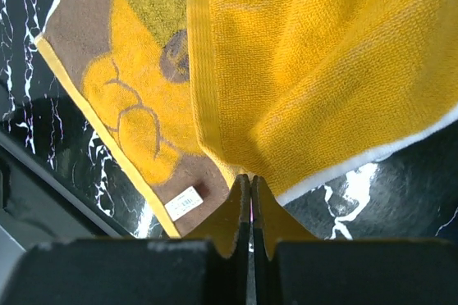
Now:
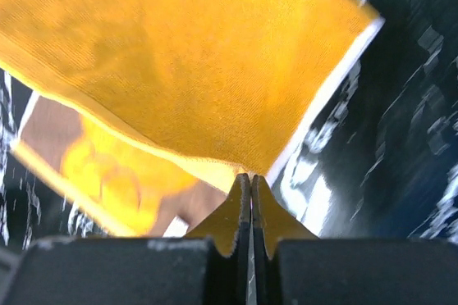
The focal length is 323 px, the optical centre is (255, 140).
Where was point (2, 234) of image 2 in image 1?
[29, 148]
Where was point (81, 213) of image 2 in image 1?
[101, 145]
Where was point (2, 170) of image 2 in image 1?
[28, 79]
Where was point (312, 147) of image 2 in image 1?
hidden
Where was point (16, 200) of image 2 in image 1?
[40, 116]
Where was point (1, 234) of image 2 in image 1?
[28, 146]
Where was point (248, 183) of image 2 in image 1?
on the gripper
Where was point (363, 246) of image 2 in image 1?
on the gripper
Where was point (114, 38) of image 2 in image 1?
out of view
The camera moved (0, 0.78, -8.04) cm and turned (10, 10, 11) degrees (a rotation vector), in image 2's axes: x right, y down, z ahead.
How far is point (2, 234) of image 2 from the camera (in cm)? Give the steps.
In image 1: (29, 148)
Lens distortion: small
Without the rotation = (29, 148) rotated by (-10, -10, -11) degrees = (-65, 269)
Shift in x = -65 - 2 = -67 px
Pixels from centre = -65 - 255 = -320 px
Depth = (focal length * move right - pixels from centre * move ahead) / shift = (323 * 0 - (-320) * (-8.04)) / (-67) = (0 - 2572.8) / (-67) = -2572.8 / (-67) = 38.4 cm
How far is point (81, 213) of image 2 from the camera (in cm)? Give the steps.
In image 1: (101, 145)
Lens distortion: small
Without the rotation = (101, 145) rotated by (-10, -10, -11) degrees = (29, 245)
Shift in x = 29 - 81 = -52 px
Pixels from centre = 29 - 255 = -226 px
Depth = (focal length * move right - pixels from centre * move ahead) / shift = (323 * 0 - (-226) * (-8.04)) / (-52) = (0 - 1817.04) / (-52) = -1817.04 / (-52) = 34.9 cm
